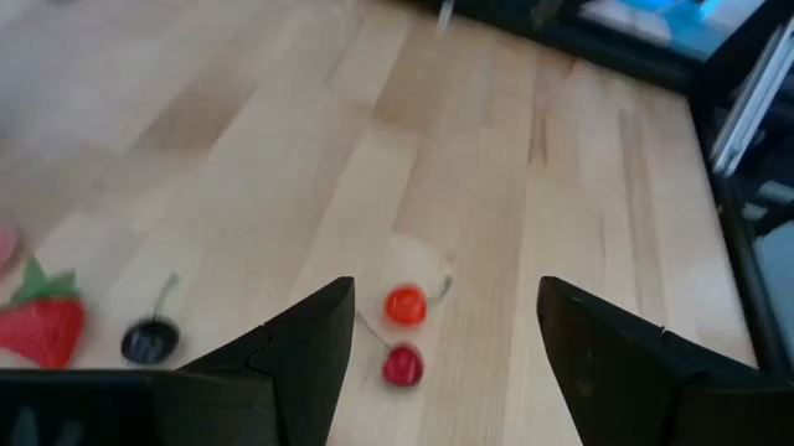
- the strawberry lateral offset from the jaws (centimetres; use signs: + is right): -17.5
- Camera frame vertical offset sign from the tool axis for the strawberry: down
